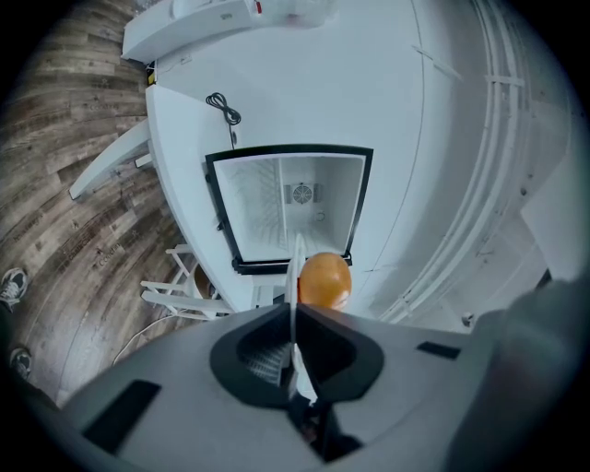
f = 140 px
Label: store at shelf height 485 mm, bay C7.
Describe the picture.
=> A gripper is near a shiny orange object above a white table, where an open white box with a black rim and a fan inside sits.
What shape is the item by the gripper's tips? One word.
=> Oval
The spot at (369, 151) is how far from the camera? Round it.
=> 0.32 meters
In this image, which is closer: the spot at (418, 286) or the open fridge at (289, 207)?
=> the open fridge at (289, 207)
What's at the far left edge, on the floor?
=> A pair of shoes
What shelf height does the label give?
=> The label gives a shelf height of 485 mm.
